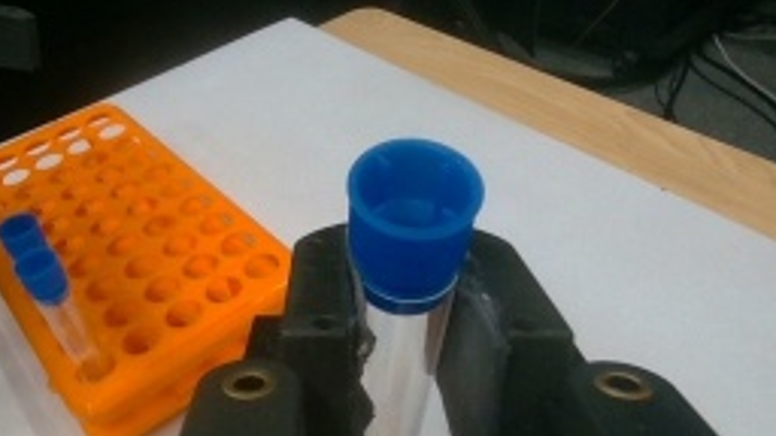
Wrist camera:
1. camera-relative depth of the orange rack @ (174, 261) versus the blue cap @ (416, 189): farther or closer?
Farther
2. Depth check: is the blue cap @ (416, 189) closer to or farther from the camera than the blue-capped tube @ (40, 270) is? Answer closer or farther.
Closer
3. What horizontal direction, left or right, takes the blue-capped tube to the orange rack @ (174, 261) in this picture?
Right
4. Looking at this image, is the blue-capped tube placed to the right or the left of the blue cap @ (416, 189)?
Left
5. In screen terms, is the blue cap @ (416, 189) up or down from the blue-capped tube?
Up
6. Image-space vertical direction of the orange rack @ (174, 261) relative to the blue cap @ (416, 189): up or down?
Down
